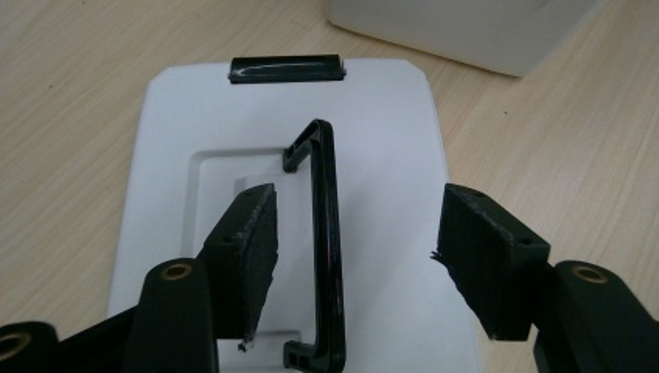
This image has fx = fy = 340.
Input: If the black clip tows the lid behind it, which way is the pair heading in the image, left or right?
Output: Left
Input: Told to pick the object farther left in the photo, which should the robot choose: the lid or the black clip?
Output: The black clip
